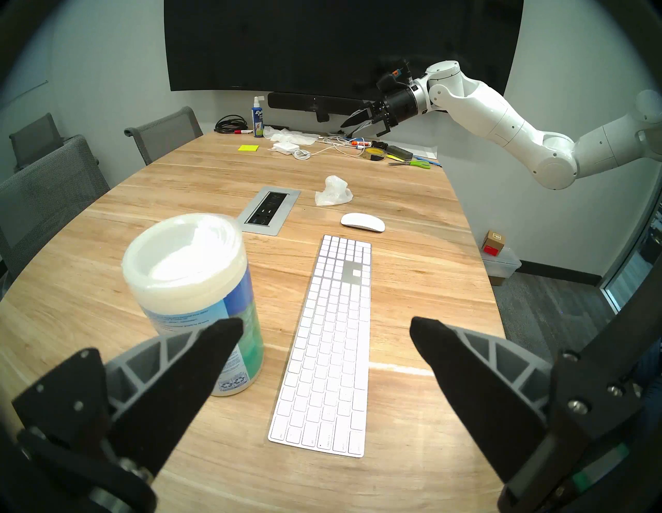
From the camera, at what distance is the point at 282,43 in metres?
0.98

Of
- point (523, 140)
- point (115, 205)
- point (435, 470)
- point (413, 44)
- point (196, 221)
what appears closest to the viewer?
point (196, 221)

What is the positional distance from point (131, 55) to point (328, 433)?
6.590 feet

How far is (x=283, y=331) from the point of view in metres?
0.39

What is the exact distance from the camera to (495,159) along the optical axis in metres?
1.23

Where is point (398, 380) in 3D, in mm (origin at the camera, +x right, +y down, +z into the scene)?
(99, 179, 346)

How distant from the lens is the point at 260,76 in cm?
108.1

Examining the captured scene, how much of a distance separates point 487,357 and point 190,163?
1070mm

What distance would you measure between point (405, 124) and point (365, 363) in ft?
4.07

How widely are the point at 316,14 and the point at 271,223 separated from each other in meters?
0.96

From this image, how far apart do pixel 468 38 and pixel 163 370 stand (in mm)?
1332

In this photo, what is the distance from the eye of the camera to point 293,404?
30.2 centimetres

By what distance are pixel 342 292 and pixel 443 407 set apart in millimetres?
237

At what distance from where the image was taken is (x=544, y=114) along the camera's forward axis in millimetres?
1032

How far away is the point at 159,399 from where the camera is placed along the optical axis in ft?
0.20

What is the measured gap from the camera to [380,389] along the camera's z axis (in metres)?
0.33

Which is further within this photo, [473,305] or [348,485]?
[473,305]

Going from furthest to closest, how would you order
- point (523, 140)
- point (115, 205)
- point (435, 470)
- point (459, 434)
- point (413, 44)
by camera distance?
1. point (413, 44)
2. point (115, 205)
3. point (523, 140)
4. point (459, 434)
5. point (435, 470)

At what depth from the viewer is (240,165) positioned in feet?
2.96

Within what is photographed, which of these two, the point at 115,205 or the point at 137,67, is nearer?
the point at 115,205

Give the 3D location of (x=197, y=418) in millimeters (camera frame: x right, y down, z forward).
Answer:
(-165, 205, 282)

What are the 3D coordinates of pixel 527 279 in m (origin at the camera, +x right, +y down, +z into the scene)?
(1.475, 0.183, 1.710)

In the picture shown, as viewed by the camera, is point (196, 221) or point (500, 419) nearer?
point (500, 419)
